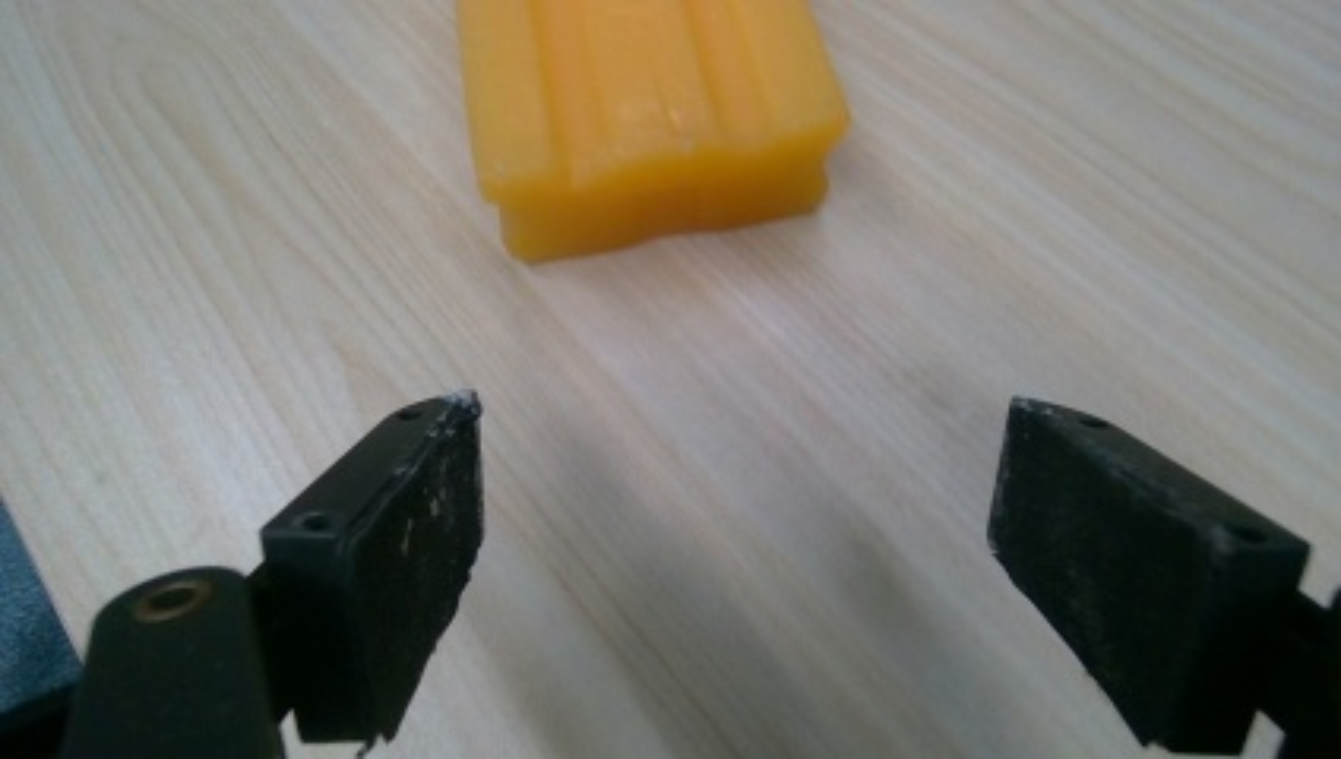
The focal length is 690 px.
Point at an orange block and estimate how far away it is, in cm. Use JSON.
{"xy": [649, 102], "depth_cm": 12.8}
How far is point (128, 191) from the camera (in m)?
0.164
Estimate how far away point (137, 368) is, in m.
0.148
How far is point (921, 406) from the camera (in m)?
0.142
